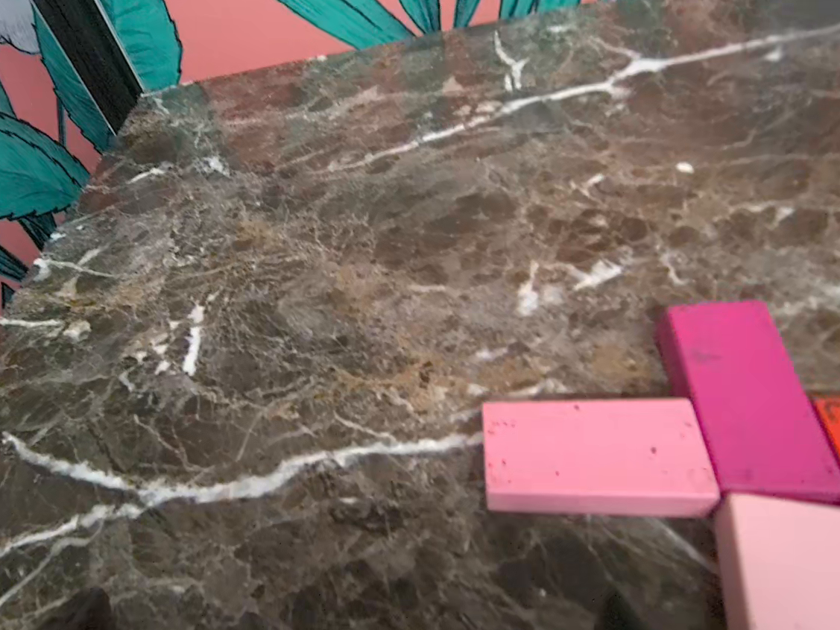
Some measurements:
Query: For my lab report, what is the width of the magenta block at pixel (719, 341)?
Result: Roughly 33 mm
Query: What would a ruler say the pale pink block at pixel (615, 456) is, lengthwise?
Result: Roughly 61 mm
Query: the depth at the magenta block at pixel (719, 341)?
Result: Roughly 159 mm
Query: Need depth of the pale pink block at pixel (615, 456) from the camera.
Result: Roughly 146 mm
